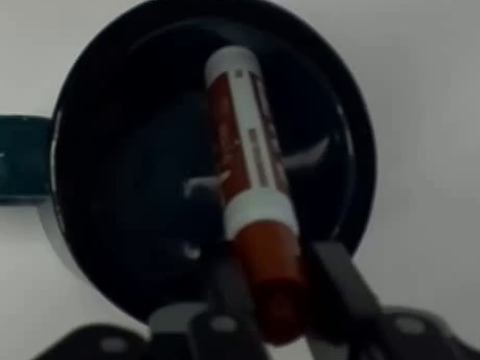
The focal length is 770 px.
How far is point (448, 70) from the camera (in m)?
0.348
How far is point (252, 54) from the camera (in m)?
0.230
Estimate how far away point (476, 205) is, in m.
0.348
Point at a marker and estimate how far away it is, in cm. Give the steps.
Location: (252, 174)
Opposite edges: (223, 203), (288, 187)
Apparent span = √((288 - 223)² + (203 - 187)²) = 67 px
Actual span ≈ 1.6 cm
Distance from the camera = focal length · actual span / apparent span = 770 · 1.6 / 67 = 18.4 cm
